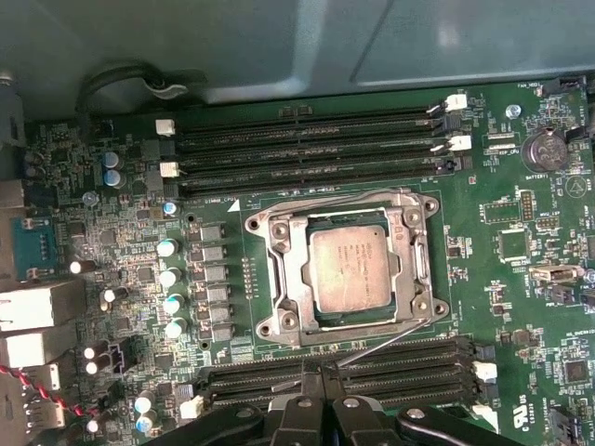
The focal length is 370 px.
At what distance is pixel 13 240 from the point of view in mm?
174

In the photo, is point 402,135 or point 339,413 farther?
point 402,135

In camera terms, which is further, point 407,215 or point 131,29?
point 407,215

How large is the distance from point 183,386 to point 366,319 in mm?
97

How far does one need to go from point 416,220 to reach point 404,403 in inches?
3.77

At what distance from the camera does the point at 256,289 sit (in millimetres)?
192

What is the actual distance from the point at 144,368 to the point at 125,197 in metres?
0.089

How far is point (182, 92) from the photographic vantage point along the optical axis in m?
0.170

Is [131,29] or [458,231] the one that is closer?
[131,29]

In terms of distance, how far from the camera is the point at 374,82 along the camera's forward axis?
18.6cm

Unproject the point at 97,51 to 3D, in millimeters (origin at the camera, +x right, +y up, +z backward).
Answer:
(-73, 64, -133)

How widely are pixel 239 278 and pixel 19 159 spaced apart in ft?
0.404

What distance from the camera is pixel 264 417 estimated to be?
0.338 feet

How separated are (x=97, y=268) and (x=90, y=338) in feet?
0.119

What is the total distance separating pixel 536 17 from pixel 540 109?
0.078 meters

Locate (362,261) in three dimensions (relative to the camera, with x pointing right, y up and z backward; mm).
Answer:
(33, -17, -187)

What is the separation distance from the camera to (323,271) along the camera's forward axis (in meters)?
0.186

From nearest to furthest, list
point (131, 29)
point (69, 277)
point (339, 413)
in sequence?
point (339, 413) < point (131, 29) < point (69, 277)

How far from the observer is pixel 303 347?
0.193m

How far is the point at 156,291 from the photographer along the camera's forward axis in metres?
0.189

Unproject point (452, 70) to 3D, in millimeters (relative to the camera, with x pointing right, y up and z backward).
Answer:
(77, 78, -181)

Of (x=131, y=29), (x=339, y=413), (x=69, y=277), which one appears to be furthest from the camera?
(x=69, y=277)

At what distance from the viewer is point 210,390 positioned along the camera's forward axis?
0.183 metres
